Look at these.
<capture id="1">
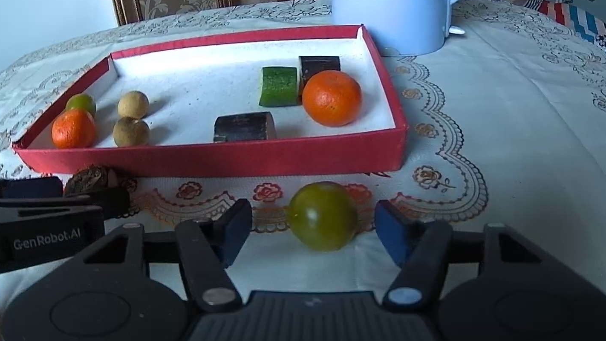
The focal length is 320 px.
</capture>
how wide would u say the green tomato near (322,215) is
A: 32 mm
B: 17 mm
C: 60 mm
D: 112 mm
A
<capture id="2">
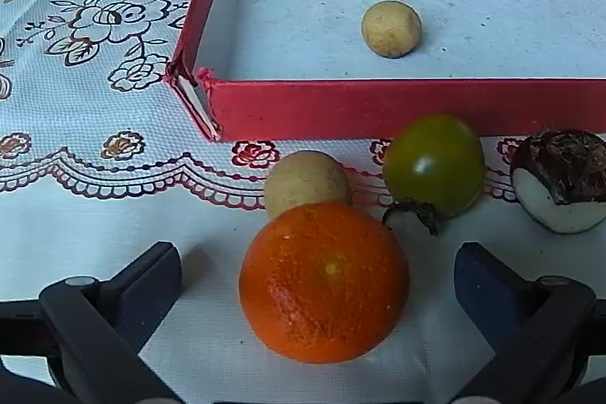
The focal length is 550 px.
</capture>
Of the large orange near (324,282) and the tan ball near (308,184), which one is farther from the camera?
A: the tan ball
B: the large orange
A
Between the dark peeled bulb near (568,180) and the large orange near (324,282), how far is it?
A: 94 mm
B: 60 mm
A
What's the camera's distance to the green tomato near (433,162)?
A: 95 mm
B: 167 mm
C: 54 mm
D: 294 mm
B
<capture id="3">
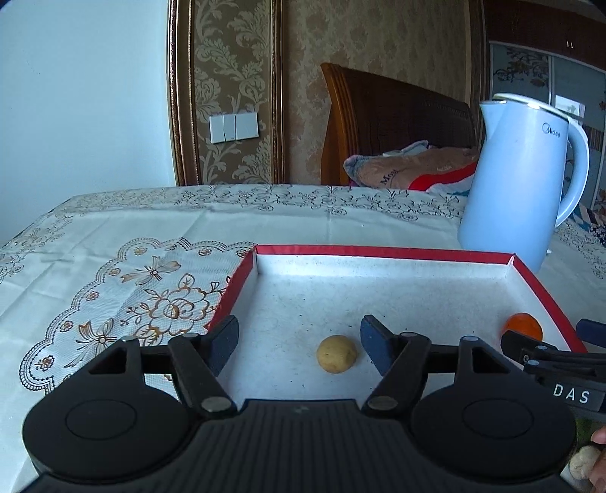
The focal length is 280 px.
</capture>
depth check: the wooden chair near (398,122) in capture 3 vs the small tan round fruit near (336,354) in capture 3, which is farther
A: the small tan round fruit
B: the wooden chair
B
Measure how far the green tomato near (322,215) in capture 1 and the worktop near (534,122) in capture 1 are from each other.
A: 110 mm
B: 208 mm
B
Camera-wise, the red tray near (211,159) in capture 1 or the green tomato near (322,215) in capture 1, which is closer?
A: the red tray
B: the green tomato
B
